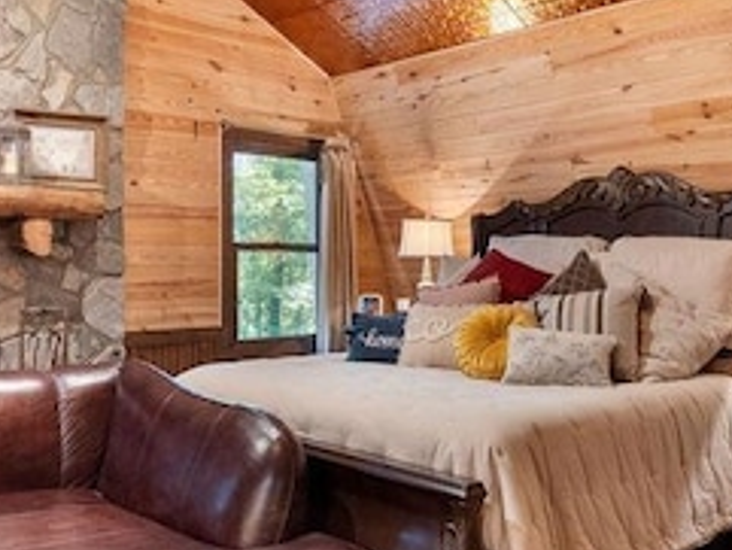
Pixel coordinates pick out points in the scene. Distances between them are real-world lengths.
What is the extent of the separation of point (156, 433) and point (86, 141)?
2470 millimetres

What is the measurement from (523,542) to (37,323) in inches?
125

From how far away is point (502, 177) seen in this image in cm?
475

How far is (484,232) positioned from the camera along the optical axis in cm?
462

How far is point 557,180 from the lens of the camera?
4.45 m

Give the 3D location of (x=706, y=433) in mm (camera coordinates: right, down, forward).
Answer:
(1138, 525, 2739)

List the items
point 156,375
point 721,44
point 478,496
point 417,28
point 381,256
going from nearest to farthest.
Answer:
point 478,496 → point 156,375 → point 721,44 → point 417,28 → point 381,256

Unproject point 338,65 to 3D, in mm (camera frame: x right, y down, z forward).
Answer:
(-150, -1326, 5400)

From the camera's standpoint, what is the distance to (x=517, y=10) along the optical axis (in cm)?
428

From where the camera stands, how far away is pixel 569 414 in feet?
7.48

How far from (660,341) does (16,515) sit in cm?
213

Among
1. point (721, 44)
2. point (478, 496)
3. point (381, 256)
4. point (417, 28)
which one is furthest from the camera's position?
point (381, 256)

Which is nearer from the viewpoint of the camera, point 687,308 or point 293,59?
point 687,308

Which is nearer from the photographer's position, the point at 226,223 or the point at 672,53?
the point at 672,53

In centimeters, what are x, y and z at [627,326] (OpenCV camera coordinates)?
(96, 19, 301)

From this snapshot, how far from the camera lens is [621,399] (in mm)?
2493

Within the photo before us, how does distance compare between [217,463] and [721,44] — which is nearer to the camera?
[217,463]

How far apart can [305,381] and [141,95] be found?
2.56 m

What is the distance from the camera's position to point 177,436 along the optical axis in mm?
2455

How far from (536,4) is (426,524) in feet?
9.67

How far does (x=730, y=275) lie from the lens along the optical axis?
324cm

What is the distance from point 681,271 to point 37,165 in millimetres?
3148

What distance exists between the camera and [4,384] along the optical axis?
9.08 feet
